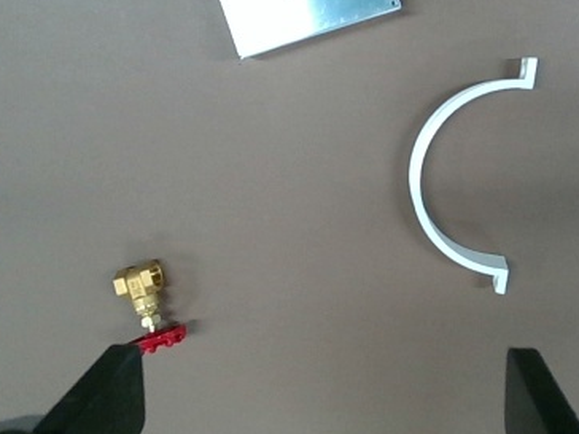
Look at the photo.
Centering the tool tip on the white curved plastic strip calls for a sideways translation of 12 cm to the right.
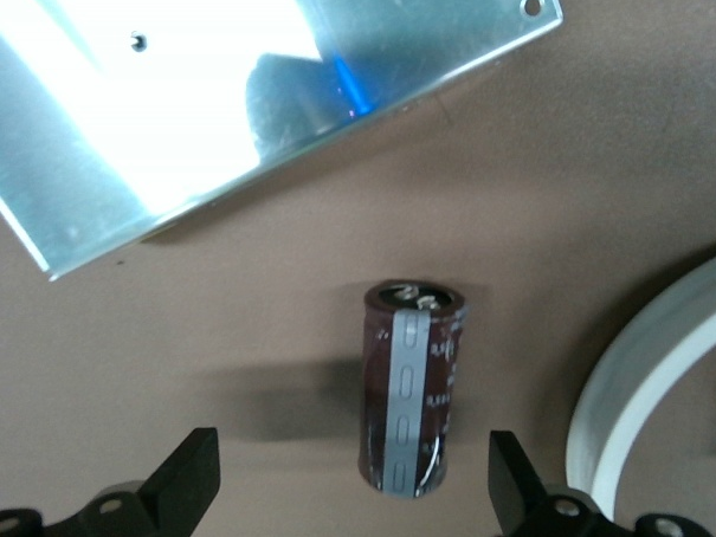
Centering the tool tip on the capacitor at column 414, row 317 calls for a sideways translation of 2 cm to the right.
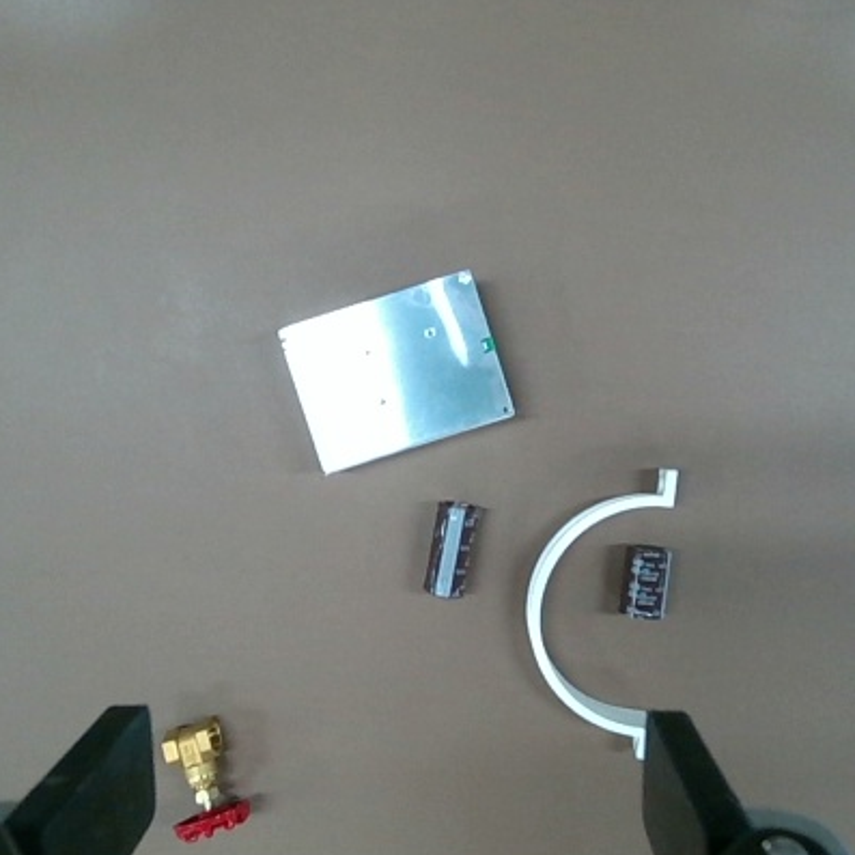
Centering the tool tip on the white curved bracket calls for a sideways translation of 12 cm to the right.
